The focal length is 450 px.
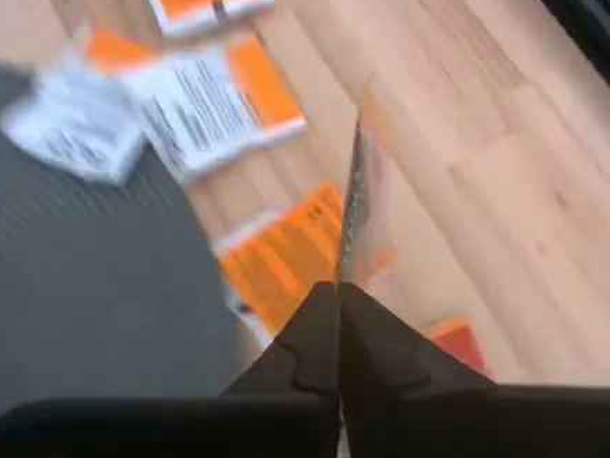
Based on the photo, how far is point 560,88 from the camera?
9.98 inches

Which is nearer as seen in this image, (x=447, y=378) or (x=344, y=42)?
(x=447, y=378)

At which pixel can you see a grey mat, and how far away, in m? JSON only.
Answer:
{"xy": [32, 293], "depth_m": 0.214}

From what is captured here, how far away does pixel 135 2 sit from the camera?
0.831 ft

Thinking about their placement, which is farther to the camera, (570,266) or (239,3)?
(239,3)

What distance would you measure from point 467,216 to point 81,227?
195 mm

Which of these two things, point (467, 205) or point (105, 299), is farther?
point (467, 205)

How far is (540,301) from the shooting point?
0.742 feet

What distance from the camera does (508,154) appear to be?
9.57 inches

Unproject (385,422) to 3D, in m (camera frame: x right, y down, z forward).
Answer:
(0.012, 0.028, 0.067)

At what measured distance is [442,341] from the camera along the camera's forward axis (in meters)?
0.22

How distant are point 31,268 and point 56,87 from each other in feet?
0.31

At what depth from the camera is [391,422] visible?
64 millimetres

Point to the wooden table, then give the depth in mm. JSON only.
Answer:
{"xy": [479, 210], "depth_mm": 235}

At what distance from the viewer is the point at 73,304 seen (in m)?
0.21

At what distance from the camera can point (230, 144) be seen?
9.05 inches

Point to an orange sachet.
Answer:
(358, 181)

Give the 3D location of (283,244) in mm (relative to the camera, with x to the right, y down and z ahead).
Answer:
(-11, 8, 222)

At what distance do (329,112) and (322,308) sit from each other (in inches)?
6.87

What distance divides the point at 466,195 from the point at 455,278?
0.04 metres
